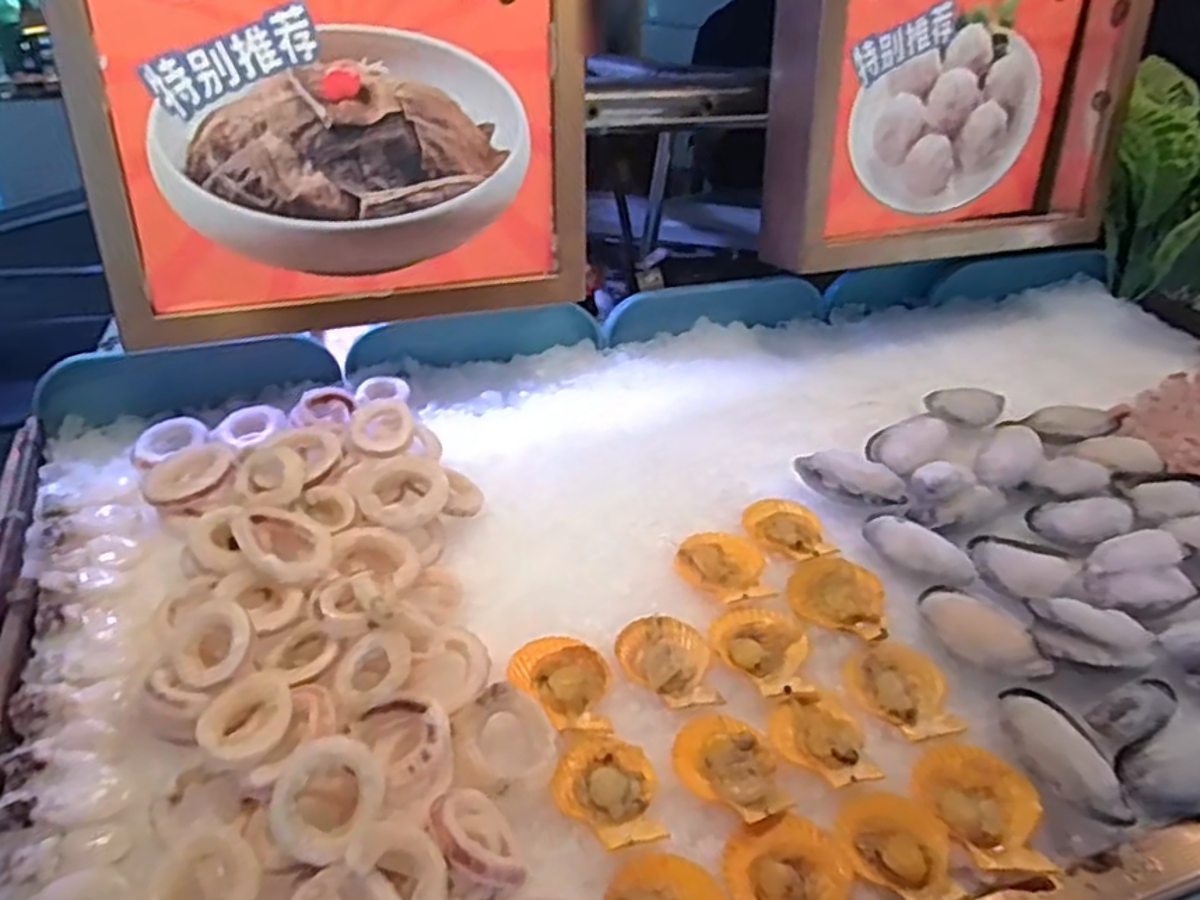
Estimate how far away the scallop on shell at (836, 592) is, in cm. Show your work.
Edge pixels: (786, 596), (885, 596)
Physical size ≈ 7.0 cm
Size in the image = 885 - 786 = 99 px
Focal length ≈ 830 px
Distance from the camera = focal length × physical size / size in the image = 830 × 7.0 / 99 = 58.7 cm
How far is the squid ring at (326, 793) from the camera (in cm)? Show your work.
Edge pixels: (368, 747), (280, 848)
Physical size ≈ 6.8 cm
Size in the image = √((368 - 280)² + (848 - 747)²) = 134 px
Distance from the camera = focal length × physical size / size in the image = 830 × 6.8 / 134 = 42.1 cm
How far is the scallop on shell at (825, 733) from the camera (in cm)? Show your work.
Edge pixels: (797, 692), (841, 787)
Physical size ≈ 6.4 cm
Size in the image = √((841 - 797)² + (787 - 692)²) = 105 px
Distance from the camera = focal length × physical size / size in the image = 830 × 6.4 / 105 = 50.6 cm
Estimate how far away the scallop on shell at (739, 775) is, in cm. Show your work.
Edge pixels: (675, 738), (792, 802)
Physical size ≈ 7.8 cm
Size in the image = √((792 - 675)² + (802 - 738)²) = 133 px
Distance from the camera = focal length × physical size / size in the image = 830 × 7.8 / 133 = 48.7 cm
